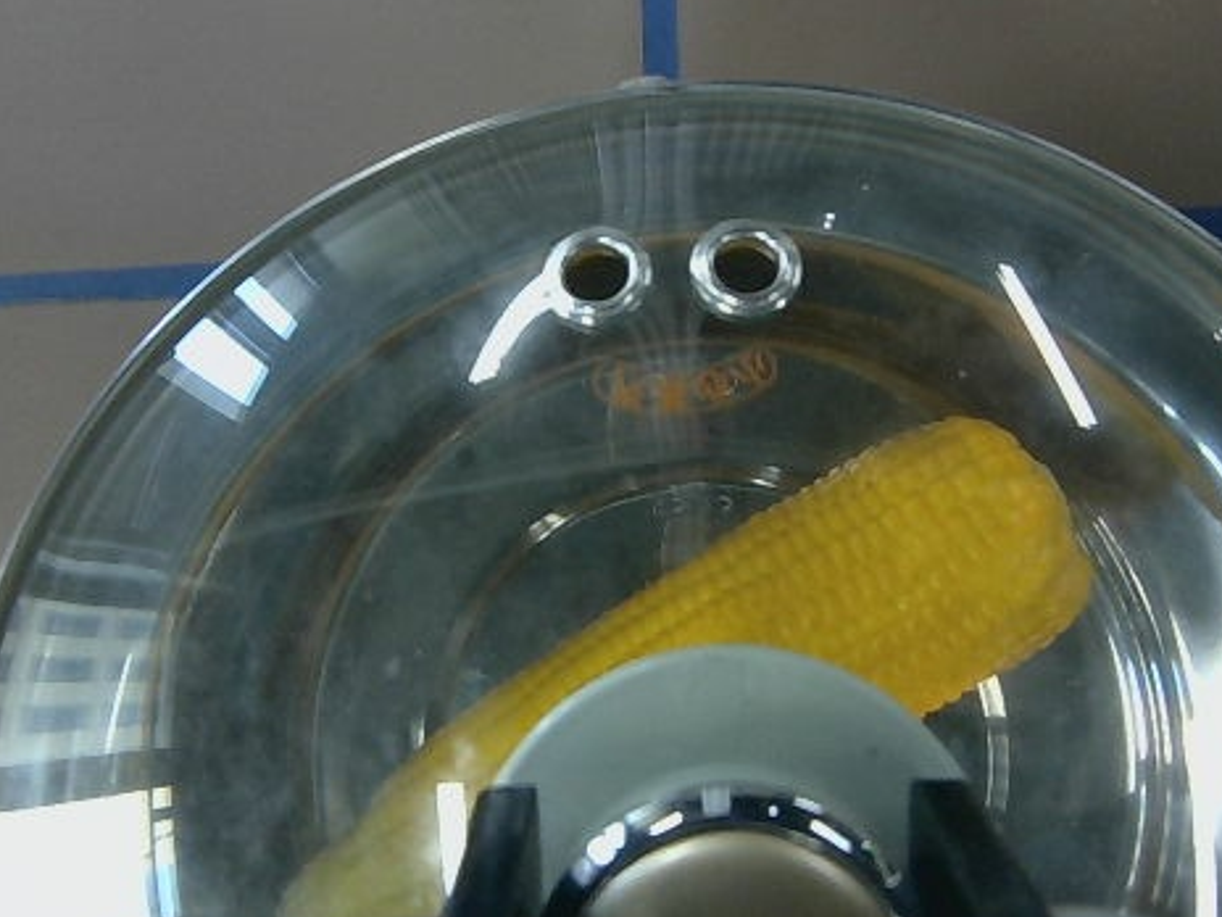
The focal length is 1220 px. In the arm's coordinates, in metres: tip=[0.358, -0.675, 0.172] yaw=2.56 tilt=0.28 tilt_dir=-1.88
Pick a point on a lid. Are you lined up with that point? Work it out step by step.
Lid: at (580, 333)
Spot straight below the gripper: (722, 850)
Error right in the image: about -0.027 m
Error up in the image: about 0.089 m
Image right, in the arm's axes = (cos(yaw), sin(yaw)) = (cos(2.56), sin(2.56)) = (-0.836, 0.549)
Image up, in the arm's axes = (-sin(yaw), cos(yaw)) = (-0.549, -0.836)
Move = error right * image right + error up * image up = -0.027 * (-0.836, 0.549) + 0.089 * (-0.549, -0.836) = (-0.026, -0.089) m
New position = tip + move = (0.358, -0.675) + (-0.026, -0.089) = (0.332, -0.764) m
Distance to move = sqrt((-0.026)^2 + (-0.089)^2) = 0.093 m
Lined up (within 0.02 m)? 0.093 >= 0.02, so no
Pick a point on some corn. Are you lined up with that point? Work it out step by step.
Corn: at (925, 565)
Spot straight below the gripper: (722, 850)
Error right in the image: about 0.039 m
Error up in the image: about 0.040 m
Image right, in the arm's axes = (cos(yaw), sin(yaw)) = (cos(2.56), sin(2.56)) = (-0.836, 0.549)
Image up, in the arm's axes = (-sin(yaw), cos(yaw)) = (-0.549, -0.836)
Move = error right * image right + error up * image up = 0.039 * (-0.836, 0.549) + 0.040 * (-0.549, -0.836) = (-0.055, -0.012) m
New position = tip + move = (0.358, -0.675) + (-0.055, -0.012) = (0.303, -0.687) m
Distance to move = sqrt((-0.055)^2 + (-0.012)^2) = 0.056 m
Lined up (within 0.02 m)? 0.056 >= 0.02, so no
